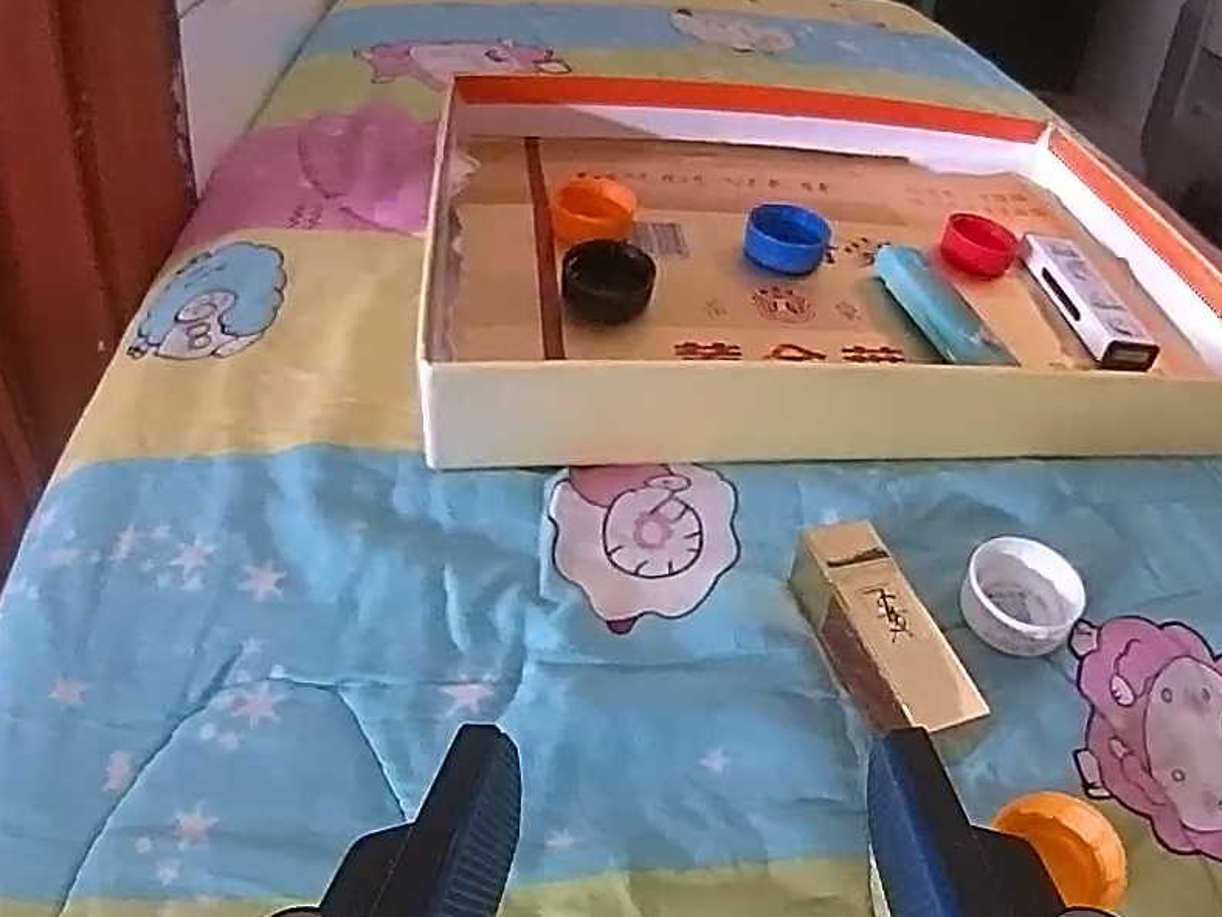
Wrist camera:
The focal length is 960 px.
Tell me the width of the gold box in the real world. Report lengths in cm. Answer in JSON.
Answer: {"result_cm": 2.5}
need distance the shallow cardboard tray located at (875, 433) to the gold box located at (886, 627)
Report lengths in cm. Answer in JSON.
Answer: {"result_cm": 7.4}
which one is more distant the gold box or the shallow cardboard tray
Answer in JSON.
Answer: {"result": "shallow cardboard tray"}
